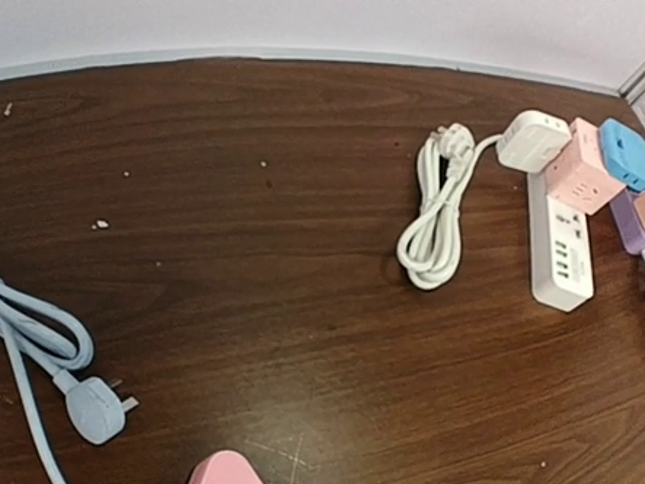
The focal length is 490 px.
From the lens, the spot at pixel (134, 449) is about 26.7 cm away.
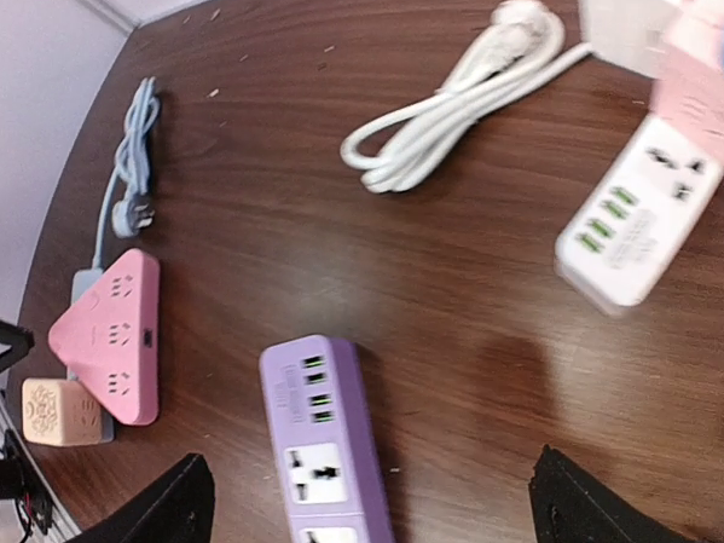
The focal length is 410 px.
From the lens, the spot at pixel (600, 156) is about 20.9 cm away.
